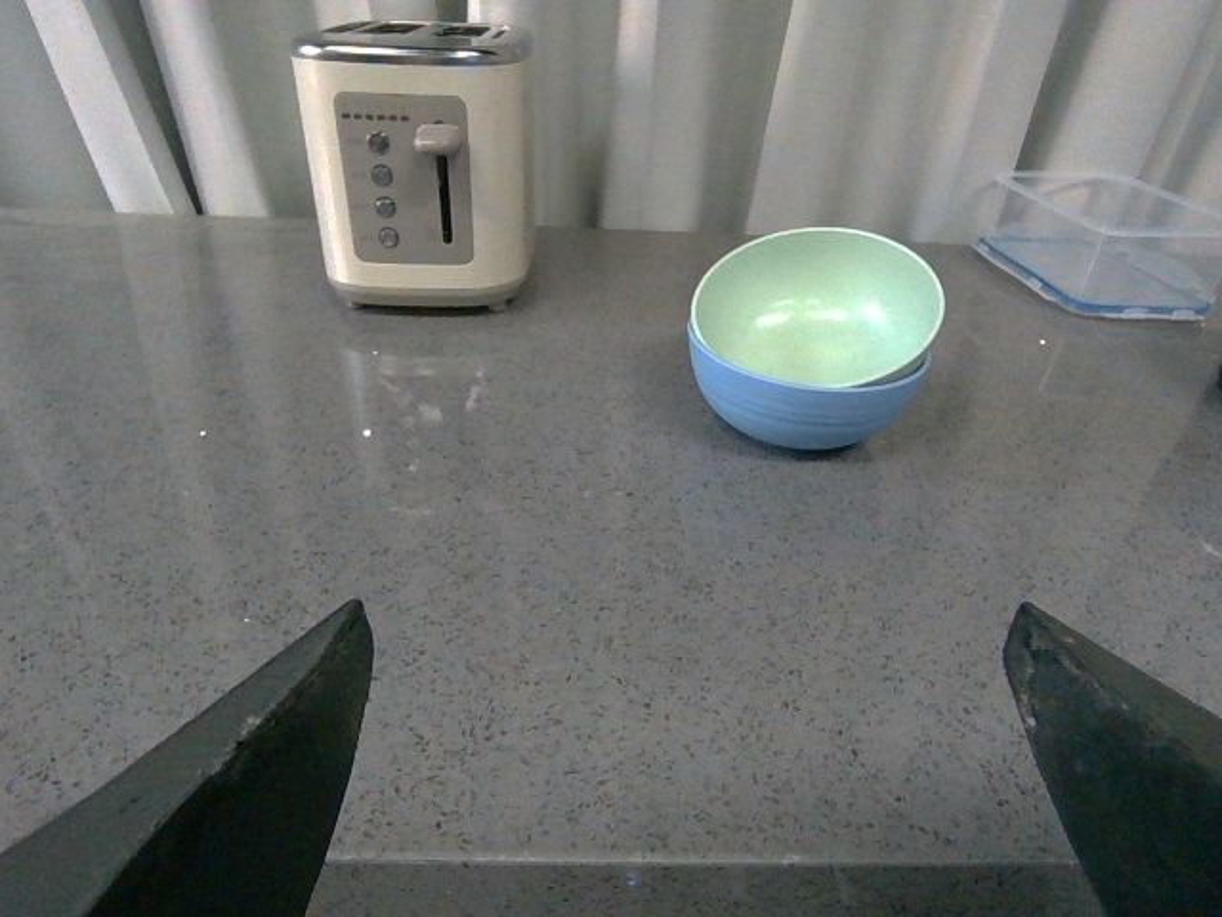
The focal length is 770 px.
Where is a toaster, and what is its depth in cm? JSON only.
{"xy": [413, 106], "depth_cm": 47.9}
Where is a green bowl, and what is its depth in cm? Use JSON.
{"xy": [808, 306], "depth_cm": 45.9}
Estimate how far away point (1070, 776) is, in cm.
8.8
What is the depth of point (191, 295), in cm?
59.9
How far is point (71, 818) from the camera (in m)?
0.06
